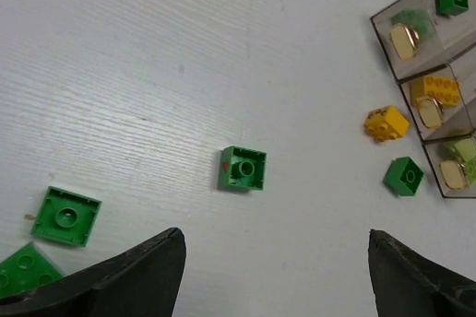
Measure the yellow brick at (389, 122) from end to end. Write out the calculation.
True size: about 4.2 cm
Edge pixels: (365, 130), (405, 118)
Size in pixels = sqrt((405 - 365)^2 + (130 - 118)^2) = 42 px
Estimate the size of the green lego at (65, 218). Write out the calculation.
True size: about 3.2 cm
Edge pixels: (58, 242), (73, 193)
Size in pixels = sqrt((73 - 58)^2 + (242 - 193)^2) = 51 px
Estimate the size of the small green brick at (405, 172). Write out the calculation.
True size: about 4.1 cm
Edge pixels: (395, 193), (412, 160)
Size in pixels = sqrt((412 - 395)^2 + (193 - 160)^2) = 37 px
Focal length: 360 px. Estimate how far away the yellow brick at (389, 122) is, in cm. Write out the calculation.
Distance from the camera = focal length * true size / size in pixels = 360 * 4.2 / 42 = 36.0 cm
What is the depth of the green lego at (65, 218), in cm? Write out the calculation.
Distance from the camera = focal length * true size / size in pixels = 360 * 3.2 / 51 = 22.6 cm
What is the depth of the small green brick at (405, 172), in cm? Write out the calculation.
Distance from the camera = focal length * true size / size in pixels = 360 * 4.1 / 37 = 39.9 cm
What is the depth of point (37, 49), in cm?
23.9
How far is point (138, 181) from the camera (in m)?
0.271
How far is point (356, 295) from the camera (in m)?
0.380
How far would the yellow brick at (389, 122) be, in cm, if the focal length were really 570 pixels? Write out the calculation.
Distance from the camera = focal length * true size / size in pixels = 570 * 4.2 / 42 = 57.0 cm
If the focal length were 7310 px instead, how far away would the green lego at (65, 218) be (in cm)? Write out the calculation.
Distance from the camera = focal length * true size / size in pixels = 7310 * 3.2 / 51 = 458.7 cm
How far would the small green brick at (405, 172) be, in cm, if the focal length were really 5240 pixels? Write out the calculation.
Distance from the camera = focal length * true size / size in pixels = 5240 * 4.1 / 37 = 580.6 cm
